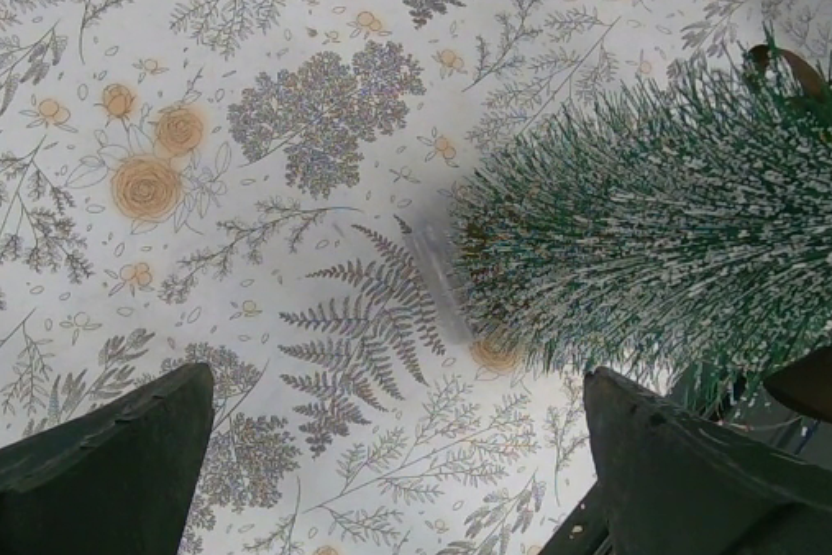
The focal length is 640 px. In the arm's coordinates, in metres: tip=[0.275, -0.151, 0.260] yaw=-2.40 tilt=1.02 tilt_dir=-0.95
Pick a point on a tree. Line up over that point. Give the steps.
Tree: pixel (722, 222)
Spot straight below the gripper: (313, 384)
Gap right in the picture ≈ 0.091 m
Gap up in the picture ≈ 0.045 m
Picture right, in the arm's axes = (cos(yaw), sin(yaw)) = (cos(-2.40), sin(-2.40)) = (-0.737, -0.675)
Picture up, in the arm's axes = (-sin(yaw), cos(yaw)) = (0.675, -0.737)
Move = gap right × picture right + gap up × picture up = 0.091 × (-0.737, -0.675) + 0.045 × (0.675, -0.737) = (-0.037, -0.095) m
Target = tip + move = (0.275, -0.151) + (-0.037, -0.095) = (0.238, -0.246) m
Length of the move = √((-0.037)² + (-0.095)²) = 0.102 m
Already lined up (within 0.02 m)? 0.102 ≥ 0.02, so no
